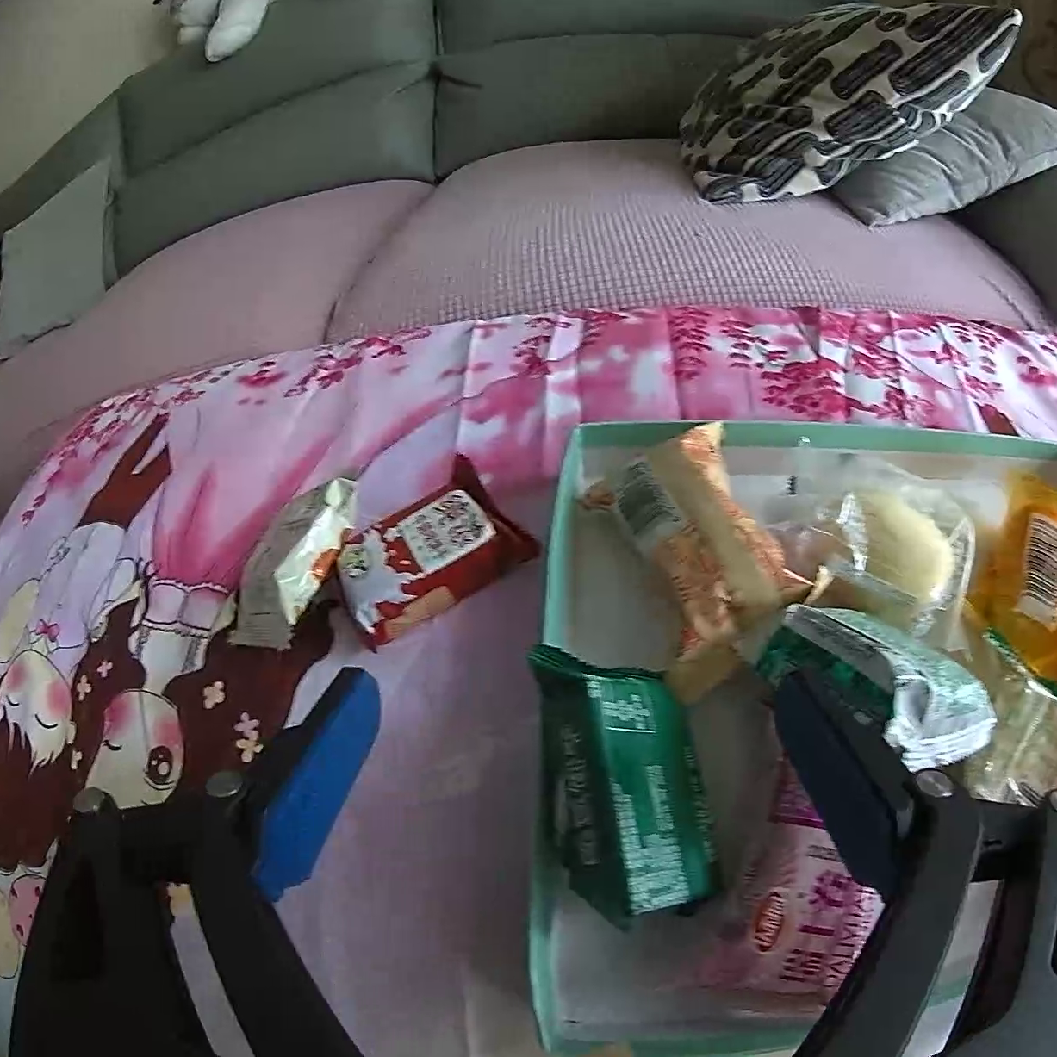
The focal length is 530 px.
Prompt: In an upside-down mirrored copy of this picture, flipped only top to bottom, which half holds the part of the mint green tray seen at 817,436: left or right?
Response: right

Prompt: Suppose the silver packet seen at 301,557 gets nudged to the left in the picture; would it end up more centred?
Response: no

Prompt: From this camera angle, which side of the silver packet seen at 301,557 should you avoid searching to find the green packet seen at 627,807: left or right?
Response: left

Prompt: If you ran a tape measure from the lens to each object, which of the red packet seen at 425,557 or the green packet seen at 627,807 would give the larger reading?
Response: the red packet

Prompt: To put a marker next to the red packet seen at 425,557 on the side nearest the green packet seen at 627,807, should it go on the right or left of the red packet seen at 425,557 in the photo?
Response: right

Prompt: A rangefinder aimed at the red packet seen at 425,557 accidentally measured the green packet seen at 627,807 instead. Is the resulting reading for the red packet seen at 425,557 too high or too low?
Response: too low

